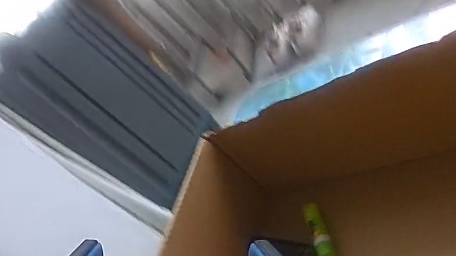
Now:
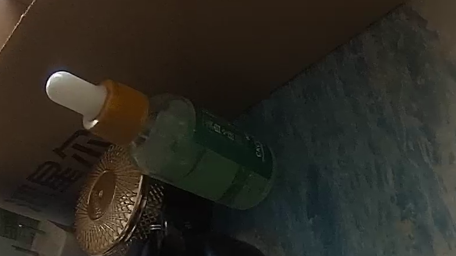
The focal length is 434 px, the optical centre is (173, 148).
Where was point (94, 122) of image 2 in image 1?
out of view
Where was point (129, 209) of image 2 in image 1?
out of view
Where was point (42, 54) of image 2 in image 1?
out of view
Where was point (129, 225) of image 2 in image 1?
out of view
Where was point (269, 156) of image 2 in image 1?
out of view
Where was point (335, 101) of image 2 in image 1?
out of view
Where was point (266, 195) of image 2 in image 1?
out of view
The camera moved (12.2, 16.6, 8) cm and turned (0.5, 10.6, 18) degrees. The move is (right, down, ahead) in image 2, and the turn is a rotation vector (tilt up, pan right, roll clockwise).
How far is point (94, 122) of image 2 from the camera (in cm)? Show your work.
Same point in image 1: out of view, so can't triangulate
Depth by eye ≈ 15.6 cm
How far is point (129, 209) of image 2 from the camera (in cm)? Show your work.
Same point in image 1: out of view, so can't triangulate
Depth by eye ≈ 19.0 cm
